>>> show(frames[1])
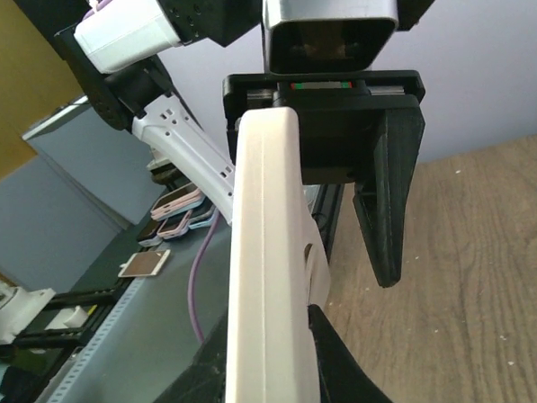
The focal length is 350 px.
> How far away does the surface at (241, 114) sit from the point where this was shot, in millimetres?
~182 mm
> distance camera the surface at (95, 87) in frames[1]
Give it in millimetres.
~403 mm
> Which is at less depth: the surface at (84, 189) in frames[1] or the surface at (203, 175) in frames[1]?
The surface at (203, 175) in frames[1]
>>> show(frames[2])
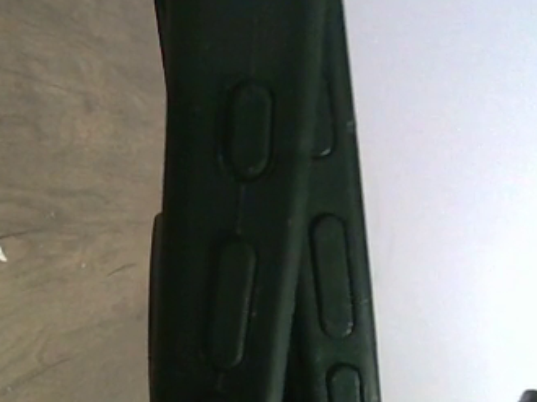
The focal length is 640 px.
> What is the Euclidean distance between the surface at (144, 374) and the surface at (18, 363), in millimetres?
~248 mm
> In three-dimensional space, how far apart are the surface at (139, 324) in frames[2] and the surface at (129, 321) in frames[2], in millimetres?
~27 mm
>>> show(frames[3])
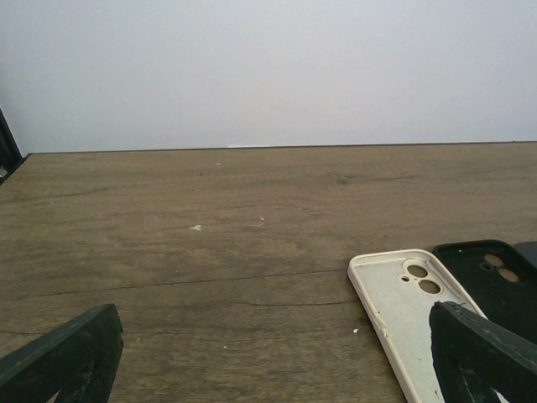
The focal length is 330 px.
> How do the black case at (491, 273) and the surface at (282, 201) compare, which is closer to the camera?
The black case at (491, 273)
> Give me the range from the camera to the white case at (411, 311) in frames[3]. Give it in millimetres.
~236 mm
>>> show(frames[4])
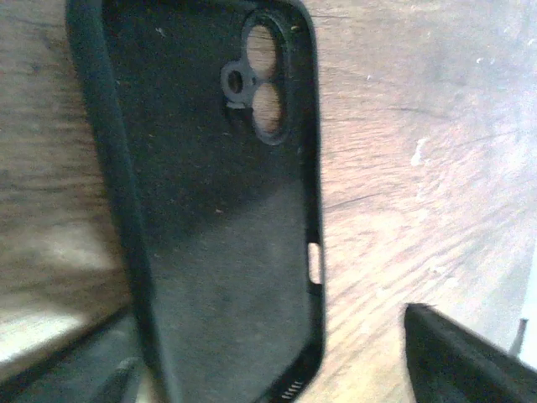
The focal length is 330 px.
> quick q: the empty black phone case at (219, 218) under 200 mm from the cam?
Yes
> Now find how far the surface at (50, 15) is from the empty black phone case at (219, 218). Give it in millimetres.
~66 mm
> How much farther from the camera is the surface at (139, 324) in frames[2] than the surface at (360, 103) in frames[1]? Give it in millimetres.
476 mm
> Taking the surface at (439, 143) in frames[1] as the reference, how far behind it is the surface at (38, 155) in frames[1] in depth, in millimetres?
~2329 mm
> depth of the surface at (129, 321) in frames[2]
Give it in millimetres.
~616 mm
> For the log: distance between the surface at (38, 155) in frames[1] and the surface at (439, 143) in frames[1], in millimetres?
~3281 mm
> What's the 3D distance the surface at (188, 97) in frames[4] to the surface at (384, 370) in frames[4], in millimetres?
~224 mm
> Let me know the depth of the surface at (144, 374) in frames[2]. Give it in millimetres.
~649 mm
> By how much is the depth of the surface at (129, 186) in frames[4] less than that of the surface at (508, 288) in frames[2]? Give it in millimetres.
714 mm
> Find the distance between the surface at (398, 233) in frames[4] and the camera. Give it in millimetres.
~203 mm
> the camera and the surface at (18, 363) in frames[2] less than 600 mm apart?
Yes
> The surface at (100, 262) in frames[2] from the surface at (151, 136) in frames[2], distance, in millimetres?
~202 mm
